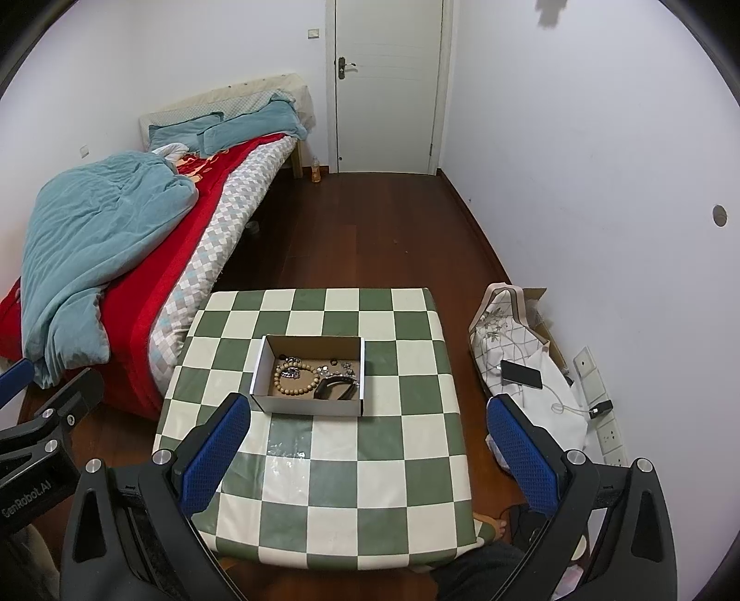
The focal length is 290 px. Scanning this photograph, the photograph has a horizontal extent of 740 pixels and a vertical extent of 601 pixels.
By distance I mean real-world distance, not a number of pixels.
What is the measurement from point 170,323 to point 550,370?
1089 mm

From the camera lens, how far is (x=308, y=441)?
0.424m

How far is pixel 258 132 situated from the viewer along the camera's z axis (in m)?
1.500

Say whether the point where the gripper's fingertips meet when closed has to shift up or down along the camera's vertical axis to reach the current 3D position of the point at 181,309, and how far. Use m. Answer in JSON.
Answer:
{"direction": "up", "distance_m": 0.048}

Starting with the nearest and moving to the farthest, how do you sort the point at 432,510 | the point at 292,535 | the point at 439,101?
the point at 292,535 → the point at 432,510 → the point at 439,101

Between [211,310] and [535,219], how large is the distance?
1.176 meters

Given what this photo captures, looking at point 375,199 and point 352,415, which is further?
point 375,199

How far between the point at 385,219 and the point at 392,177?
0.735 metres

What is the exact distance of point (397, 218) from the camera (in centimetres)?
169.8

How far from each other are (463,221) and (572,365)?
123.8cm

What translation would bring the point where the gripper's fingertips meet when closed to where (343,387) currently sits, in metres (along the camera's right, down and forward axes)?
(-0.045, 0.093, 0.360)

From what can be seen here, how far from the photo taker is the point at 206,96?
4.823 ft

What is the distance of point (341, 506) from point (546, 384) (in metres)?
0.710

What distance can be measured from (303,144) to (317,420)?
7.252 ft

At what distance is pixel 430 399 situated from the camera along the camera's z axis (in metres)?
0.479

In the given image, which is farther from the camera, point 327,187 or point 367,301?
point 327,187

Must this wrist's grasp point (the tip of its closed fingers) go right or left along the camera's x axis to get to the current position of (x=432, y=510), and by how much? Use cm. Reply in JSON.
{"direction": "right", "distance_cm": 9.5}

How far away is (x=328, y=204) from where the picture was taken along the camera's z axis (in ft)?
5.943

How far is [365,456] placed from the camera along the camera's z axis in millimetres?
412

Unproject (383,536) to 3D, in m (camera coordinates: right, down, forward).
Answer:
(0.021, 0.325, 0.323)

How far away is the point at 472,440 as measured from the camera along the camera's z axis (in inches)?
32.57

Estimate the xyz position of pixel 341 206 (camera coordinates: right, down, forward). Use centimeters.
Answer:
(-17.9, -71.3, 179.5)

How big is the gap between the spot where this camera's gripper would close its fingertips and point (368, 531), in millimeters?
345

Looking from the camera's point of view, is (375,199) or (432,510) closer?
(432,510)

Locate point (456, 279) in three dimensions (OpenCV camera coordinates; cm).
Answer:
(43.1, -17.1, 134.5)

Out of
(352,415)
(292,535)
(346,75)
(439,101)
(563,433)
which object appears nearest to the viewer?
(292,535)

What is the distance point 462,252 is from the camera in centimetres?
149.7
